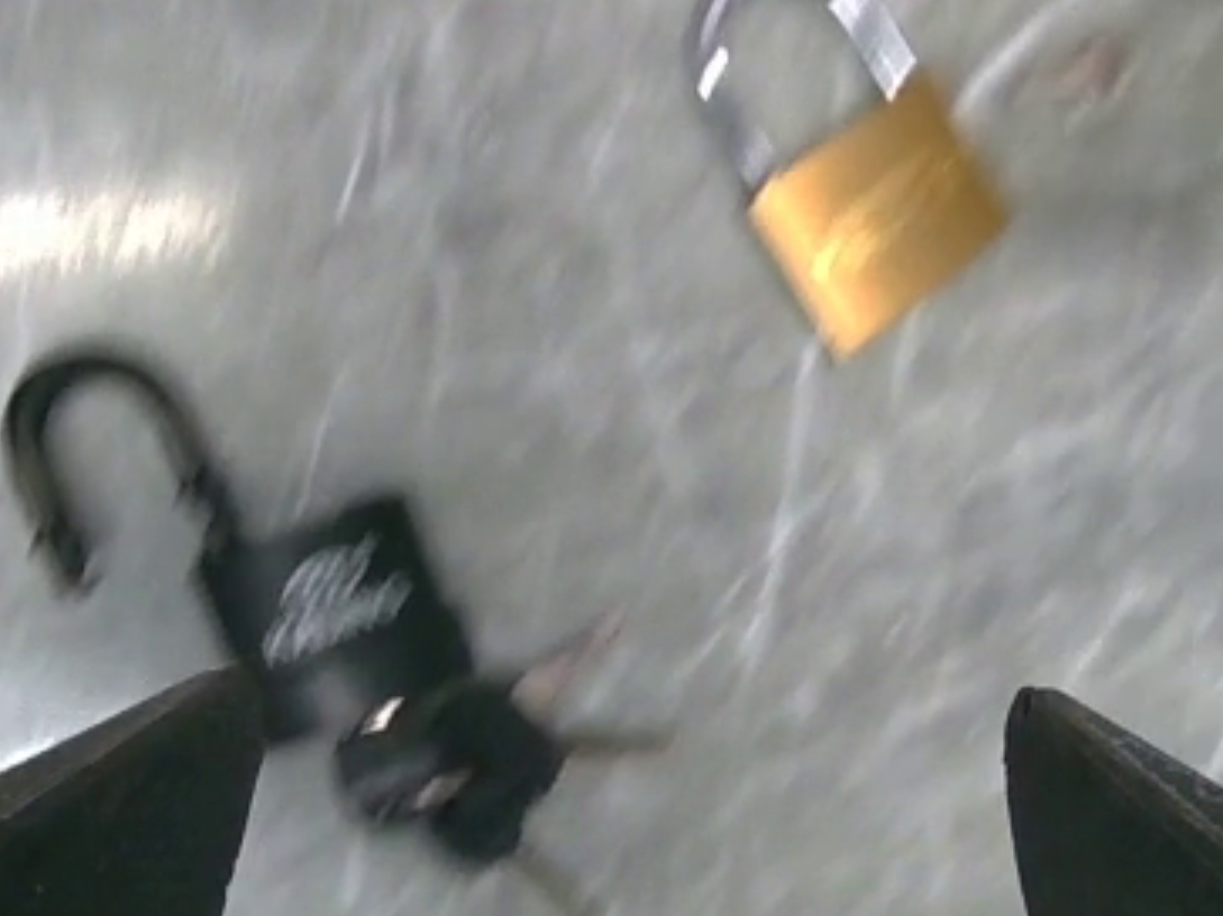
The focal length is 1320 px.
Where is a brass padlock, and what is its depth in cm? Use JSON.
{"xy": [884, 210], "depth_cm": 35.3}
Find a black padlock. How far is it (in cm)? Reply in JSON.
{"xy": [331, 607], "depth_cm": 30.2}
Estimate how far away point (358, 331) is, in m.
0.32
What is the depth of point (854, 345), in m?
0.36
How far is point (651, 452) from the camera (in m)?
0.36
